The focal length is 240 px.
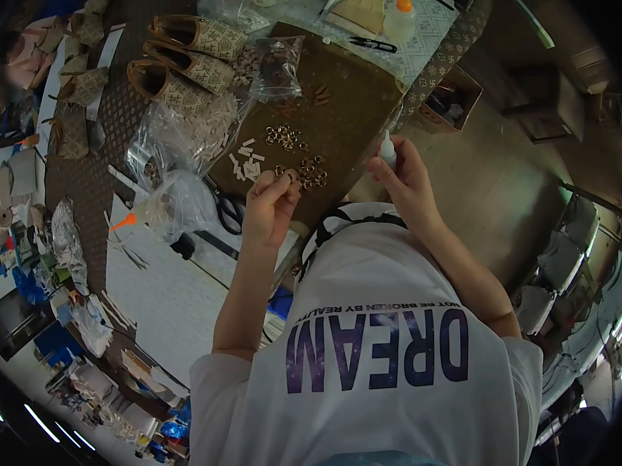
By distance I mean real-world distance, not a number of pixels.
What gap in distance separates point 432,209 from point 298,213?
0.349 meters

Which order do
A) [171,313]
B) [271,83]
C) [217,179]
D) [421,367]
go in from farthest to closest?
[171,313], [217,179], [271,83], [421,367]

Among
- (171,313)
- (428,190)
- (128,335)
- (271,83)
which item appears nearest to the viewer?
(428,190)

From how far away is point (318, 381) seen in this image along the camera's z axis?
0.173m

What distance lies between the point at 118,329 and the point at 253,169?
1.281 meters

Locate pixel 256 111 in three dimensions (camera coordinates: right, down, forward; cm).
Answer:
(-11.8, -27.9, 49.0)

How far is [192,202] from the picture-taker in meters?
0.550

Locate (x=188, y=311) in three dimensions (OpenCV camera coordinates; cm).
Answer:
(-43.7, 28.4, 75.1)

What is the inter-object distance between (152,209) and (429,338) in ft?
2.123

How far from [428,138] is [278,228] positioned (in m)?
1.158

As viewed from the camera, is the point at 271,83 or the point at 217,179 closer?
the point at 271,83

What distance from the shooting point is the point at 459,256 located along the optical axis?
0.267m

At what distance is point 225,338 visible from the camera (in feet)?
1.169

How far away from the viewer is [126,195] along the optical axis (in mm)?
639

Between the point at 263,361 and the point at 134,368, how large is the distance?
5.235 ft

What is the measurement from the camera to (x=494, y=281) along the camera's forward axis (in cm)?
26.6

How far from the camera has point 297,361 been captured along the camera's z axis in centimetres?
18.8

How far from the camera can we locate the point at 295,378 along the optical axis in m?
0.179

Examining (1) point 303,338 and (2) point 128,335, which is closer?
(1) point 303,338

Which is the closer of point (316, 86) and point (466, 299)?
point (466, 299)

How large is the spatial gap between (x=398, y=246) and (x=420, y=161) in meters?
0.115

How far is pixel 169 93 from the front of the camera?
35.7 cm

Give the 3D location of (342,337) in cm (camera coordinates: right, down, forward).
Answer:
(2.9, 9.0, 19.3)
